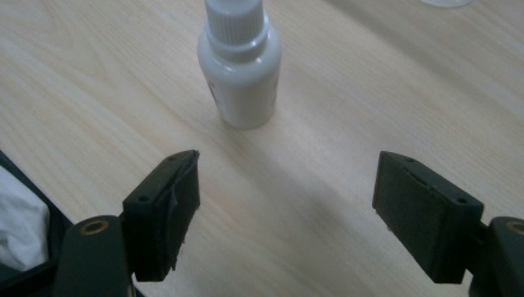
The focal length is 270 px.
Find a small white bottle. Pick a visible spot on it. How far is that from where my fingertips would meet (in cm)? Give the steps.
Where the fingertips would meet: at (282, 164), depth ~ 11.2 cm
Small white bottle: at (240, 68), depth ~ 9.2 cm
Ahead = object depth - fingertip depth = 9.2 - 11.2 = -2.0 cm
Right of the fingertips ~ -1.6 cm
Down from the fingertips ~ -3.4 cm
Distance = sqrt(ahead**2 + right**2 + down**2) = sqrt((-2.0)**2 + (-1.6)**2 + (-3.4)**2) = 4.3 cm
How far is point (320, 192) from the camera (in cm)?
13.1
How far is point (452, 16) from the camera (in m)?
0.149
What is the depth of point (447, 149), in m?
0.134
